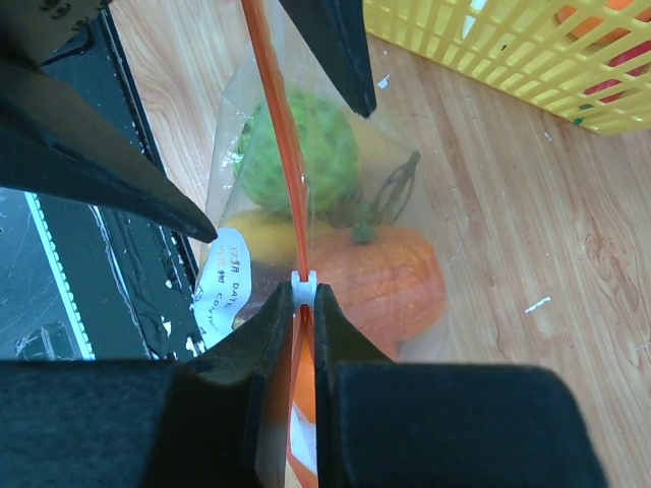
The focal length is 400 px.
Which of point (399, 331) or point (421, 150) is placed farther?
point (421, 150)

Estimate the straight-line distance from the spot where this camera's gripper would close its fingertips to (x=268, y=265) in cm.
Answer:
4.0

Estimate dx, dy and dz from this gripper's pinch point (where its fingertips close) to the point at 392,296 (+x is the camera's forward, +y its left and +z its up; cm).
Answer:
(3.5, -3.9, -0.6)

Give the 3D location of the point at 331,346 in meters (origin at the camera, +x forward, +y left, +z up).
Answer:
(0.086, -0.002, -0.023)

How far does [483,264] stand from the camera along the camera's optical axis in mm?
369

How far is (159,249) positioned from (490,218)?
319mm

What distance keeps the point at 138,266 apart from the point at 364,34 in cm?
34.2

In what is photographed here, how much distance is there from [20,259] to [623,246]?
1.903 ft

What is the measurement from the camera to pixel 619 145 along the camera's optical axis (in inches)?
14.13

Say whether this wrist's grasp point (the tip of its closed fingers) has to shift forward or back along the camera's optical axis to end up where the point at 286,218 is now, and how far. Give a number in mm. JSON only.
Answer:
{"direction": "forward", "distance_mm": 60}

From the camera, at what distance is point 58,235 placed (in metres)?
0.387

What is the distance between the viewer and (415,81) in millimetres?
368

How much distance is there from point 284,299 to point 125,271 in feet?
1.049

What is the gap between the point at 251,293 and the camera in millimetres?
174

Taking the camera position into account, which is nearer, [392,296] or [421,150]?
[392,296]

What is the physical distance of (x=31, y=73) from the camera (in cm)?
10.3

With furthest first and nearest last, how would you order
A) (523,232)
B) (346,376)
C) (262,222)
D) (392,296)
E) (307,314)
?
(523,232), (262,222), (392,296), (307,314), (346,376)

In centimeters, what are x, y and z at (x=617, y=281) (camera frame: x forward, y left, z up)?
(36.3, -27.4, -3.7)

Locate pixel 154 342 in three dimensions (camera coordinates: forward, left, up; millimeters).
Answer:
(387, 165, -99)

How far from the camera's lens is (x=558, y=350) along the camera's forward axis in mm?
368

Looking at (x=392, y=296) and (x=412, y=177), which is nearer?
(x=392, y=296)

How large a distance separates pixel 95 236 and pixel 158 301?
89 mm

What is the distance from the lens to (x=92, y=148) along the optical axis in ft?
0.327

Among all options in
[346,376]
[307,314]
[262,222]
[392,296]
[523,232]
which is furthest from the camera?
[523,232]

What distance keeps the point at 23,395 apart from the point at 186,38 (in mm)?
420

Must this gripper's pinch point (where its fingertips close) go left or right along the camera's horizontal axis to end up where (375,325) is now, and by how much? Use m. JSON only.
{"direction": "right", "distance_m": 0.031}

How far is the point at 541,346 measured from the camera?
368 millimetres
